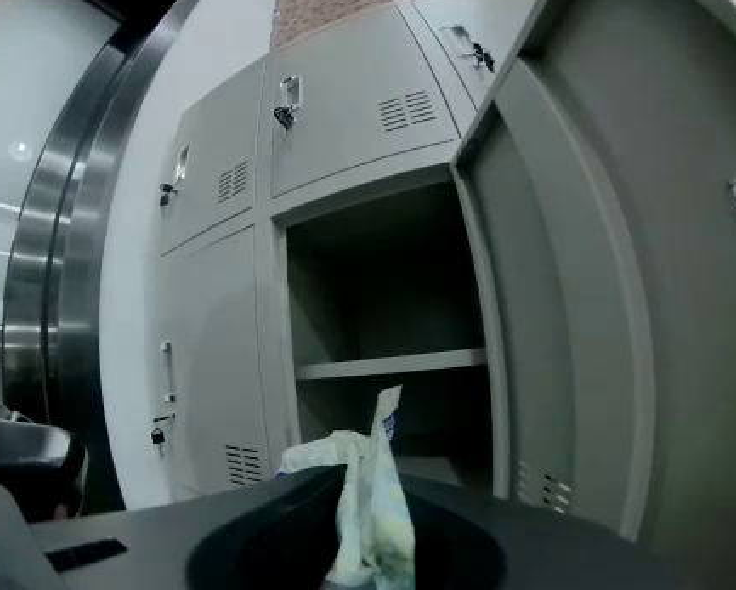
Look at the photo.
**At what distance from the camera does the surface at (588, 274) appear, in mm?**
It's 124 millimetres away.

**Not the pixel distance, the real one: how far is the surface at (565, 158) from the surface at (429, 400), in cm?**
Around 57.1 centimetres.

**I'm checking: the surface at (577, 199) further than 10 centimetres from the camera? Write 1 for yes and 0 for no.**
1

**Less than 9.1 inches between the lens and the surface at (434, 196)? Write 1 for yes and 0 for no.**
0

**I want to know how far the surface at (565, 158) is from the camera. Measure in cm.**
Depth: 13.1 centimetres.

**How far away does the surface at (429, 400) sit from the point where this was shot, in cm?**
58.7 centimetres, roughly.

